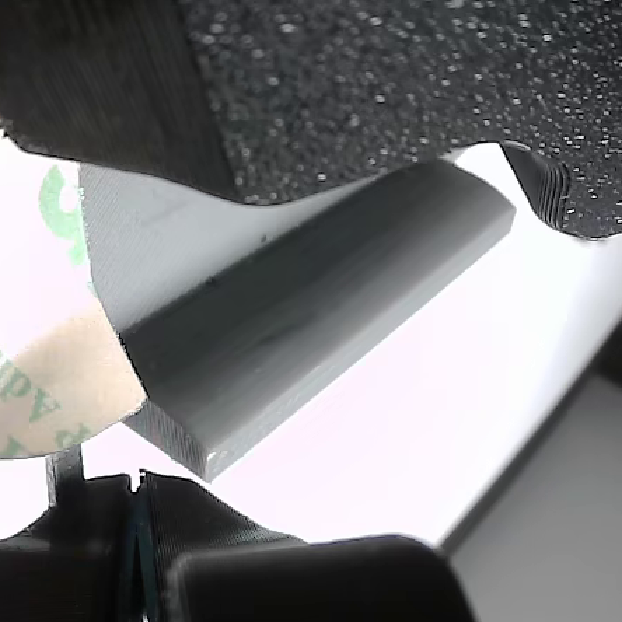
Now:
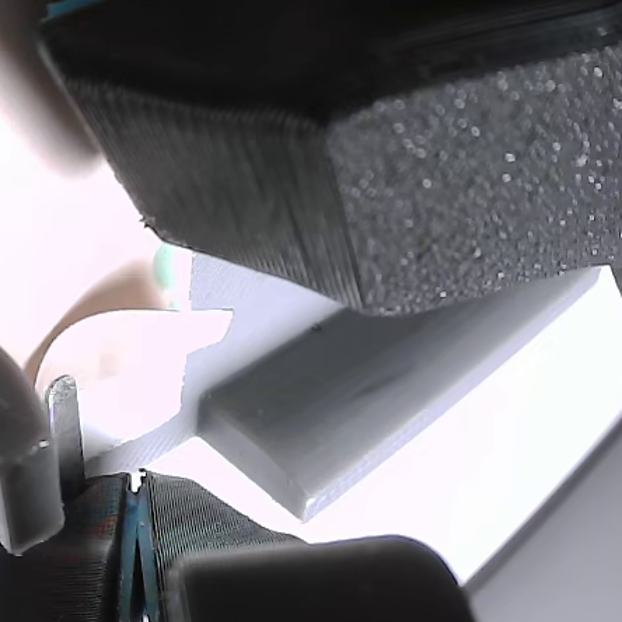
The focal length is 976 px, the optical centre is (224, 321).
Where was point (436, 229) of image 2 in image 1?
[304, 89]
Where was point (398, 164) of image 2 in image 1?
[252, 3]
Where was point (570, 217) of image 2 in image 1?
[454, 76]
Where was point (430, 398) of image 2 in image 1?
[335, 347]
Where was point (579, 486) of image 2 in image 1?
[511, 483]
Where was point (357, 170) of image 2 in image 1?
[208, 11]
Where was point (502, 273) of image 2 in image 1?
[385, 150]
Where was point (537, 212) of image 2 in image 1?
[415, 68]
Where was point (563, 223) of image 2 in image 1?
[447, 83]
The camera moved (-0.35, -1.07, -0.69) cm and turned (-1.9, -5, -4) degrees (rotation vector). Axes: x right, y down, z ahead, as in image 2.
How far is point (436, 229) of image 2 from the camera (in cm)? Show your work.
Same point in image 1: (304, 89)
Lens distortion: too large to triangulate
Depth ≈ 7.1 cm
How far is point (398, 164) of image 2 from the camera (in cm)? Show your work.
Same point in image 1: (252, 3)
Lens distortion: too large to triangulate
Depth ≈ 6.3 cm
